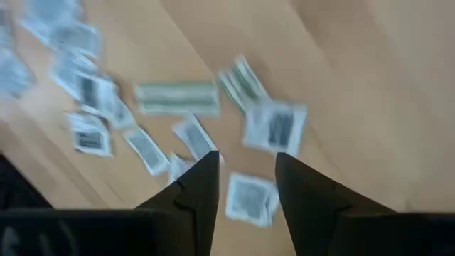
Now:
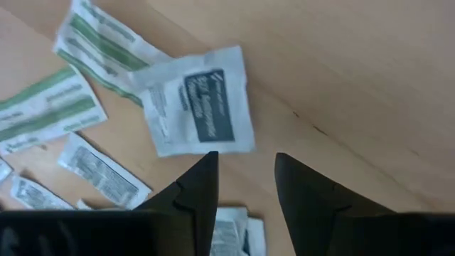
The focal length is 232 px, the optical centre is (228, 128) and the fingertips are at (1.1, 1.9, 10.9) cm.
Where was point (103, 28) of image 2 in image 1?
[247, 77]
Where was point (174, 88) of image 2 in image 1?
[267, 114]
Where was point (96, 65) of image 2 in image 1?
[234, 91]
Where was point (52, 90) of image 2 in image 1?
[194, 90]
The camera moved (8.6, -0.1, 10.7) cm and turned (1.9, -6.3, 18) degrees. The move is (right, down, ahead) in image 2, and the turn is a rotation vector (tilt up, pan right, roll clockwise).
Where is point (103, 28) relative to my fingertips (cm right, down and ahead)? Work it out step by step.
Match in image 1: (247, 77)
Lens distortion: small
Corrected for the turn = (247, 77) rotated by (-1.9, 6.3, -18) degrees = (257, 77)
Disparity in x = 257 - 103 = 154 px
Pixels from centre = 257 - 228 = 29 px
Depth = (focal length * move right - pixels from centre * move ahead) / disparity = (232 * 8.6 - 29 * 10.7) / 154 = (1995.2 - 310.3) / 154 = 1684.9 / 154 = 10.9 cm
Right of the camera = (x - centre x) * depth / focal length = (103 - 228) * 10.9 / 232 = -5.9 cm
Down from the camera = (y - centre y) * depth / focal length = (28 - 128) * 10.9 / 232 = -4.7 cm
From the fingertips = (right, down, depth) - fingertips = (-5.9, -4.7, 10.9) - (1.1, 1.9, 10.9) = (-7.0, -6.6, 0.0) cm
Is that point where the fingertips would close? no
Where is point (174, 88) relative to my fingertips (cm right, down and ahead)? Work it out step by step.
Match in image 1: (267, 114)
Lens distortion: small
Corrected for the turn = (267, 114) rotated by (-1.9, 6.3, -18) degrees = (288, 106)
Disparity in x = 288 - 174 = 114 px
Pixels from centre = 288 - 228 = 60 px
Depth = (focal length * move right - pixels from centre * move ahead) / disparity = (232 * 8.6 - 60 * 10.7) / 114 = (1995.2 - 642) / 114 = 1353.2 / 114 = 11.9 cm
Right of the camera = (x - centre x) * depth / focal length = (174 - 228) * 11.9 / 232 = -2.8 cm
Down from the camera = (y - centre y) * depth / focal length = (88 - 128) * 11.9 / 232 = -2.1 cm
From the fingertips = (right, down, depth) - fingertips = (-2.8, -2.1, 11.9) - (1.1, 1.9, 10.9) = (-3.9, -4.0, 1.0) cm
Is that point where the fingertips would close? no
